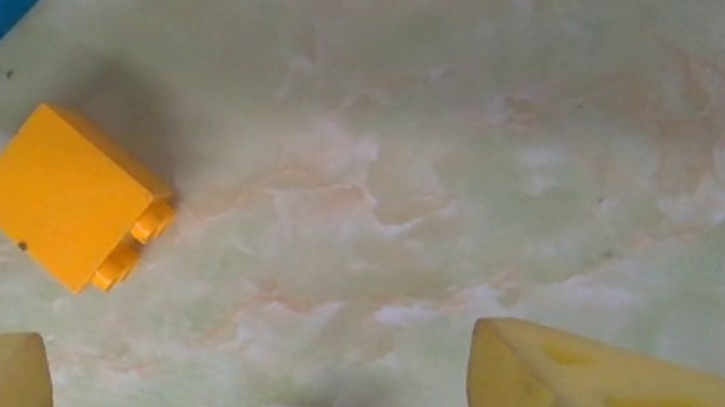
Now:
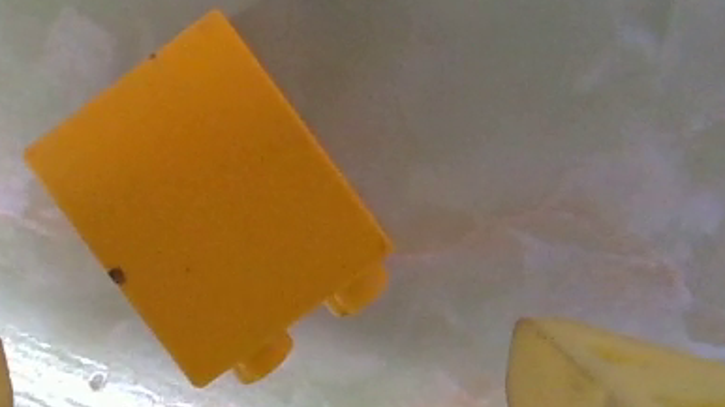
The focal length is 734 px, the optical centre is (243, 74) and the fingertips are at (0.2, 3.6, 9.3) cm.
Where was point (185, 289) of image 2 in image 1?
[57, 241]
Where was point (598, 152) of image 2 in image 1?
[297, 131]
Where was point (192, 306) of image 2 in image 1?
[63, 249]
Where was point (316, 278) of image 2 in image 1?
[121, 218]
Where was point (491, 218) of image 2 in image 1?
[249, 184]
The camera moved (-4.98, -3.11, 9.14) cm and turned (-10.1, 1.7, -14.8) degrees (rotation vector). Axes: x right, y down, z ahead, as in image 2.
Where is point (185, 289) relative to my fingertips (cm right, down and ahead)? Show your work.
In image 1: (57, 241)
Lens distortion: small
Without the rotation = (57, 241) rotated by (10.1, -1.7, 14.8) degrees = (18, 56)
Parallax in y = 56 - 289 = -233 px
Pixels from centre = 56 - 74 = -18 px
Depth = (focal length * move down - pixels from centre * move ahead) / parallax = (734 * (-3.11) - (-18) * 9.14) / (-233) = (-2282.74 - (-164.52)) / (-233) = -2118.22 / (-233) = 9.1 cm
Right of the camera = (x - centre x) * depth / focal length = (185 - 243) * 9.1 / 734 = -0.7 cm
Down from the camera = (y - centre y) * depth / focal length = (289 - 74) * 9.1 / 734 = 2.7 cm
Offset = (right, down, depth) - fingertips = (-0.7, 2.7, 9.1) - (0.2, 3.6, 9.3) = (-0.9, -0.9, -0.2) cm
Between the fingers? yes
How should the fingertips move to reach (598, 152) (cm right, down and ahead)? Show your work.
In image 1: (297, 131)
Lens distortion: small
Without the rotation = (297, 131) rotated by (10.1, -1.7, 14.8) degrees = (276, 12)
Parallax in x = 276 - 598 = -322 px
Pixels from centre = 276 - 243 = 33 px
Depth = (focal length * move right - pixels from centre * move ahead) / parallax = (734 * (-4.98) - 33 * 9.14) / (-322) = (-3655.32 - 301.62) / (-322) = -3956.94 / (-322) = 12.3 cm
Right of the camera = (x - centre x) * depth / focal length = (598 - 243) * 12.3 / 734 = 5.9 cm
Down from the camera = (y - centre y) * depth / focal length = (152 - 74) * 12.3 / 734 = 1.3 cm
Offset = (right, down, depth) - fingertips = (5.9, 1.3, 12.3) - (0.2, 3.6, 9.3) = (5.7, -2.3, 3.0) cm
Between the fingers? no
